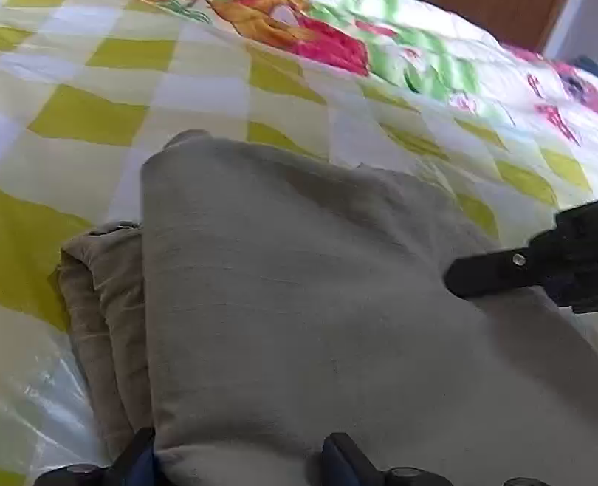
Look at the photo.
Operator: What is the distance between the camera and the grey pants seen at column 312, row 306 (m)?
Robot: Approximately 0.17 meters.
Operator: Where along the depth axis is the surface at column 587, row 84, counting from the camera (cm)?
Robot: 131 centimeters.
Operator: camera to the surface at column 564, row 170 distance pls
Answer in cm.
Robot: I'd estimate 55 centimeters.
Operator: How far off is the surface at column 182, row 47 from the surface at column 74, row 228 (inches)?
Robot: It's about 9 inches.
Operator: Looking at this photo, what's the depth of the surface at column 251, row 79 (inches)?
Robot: The surface at column 251, row 79 sits about 14 inches away.
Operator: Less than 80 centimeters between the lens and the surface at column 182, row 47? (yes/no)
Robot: Yes.
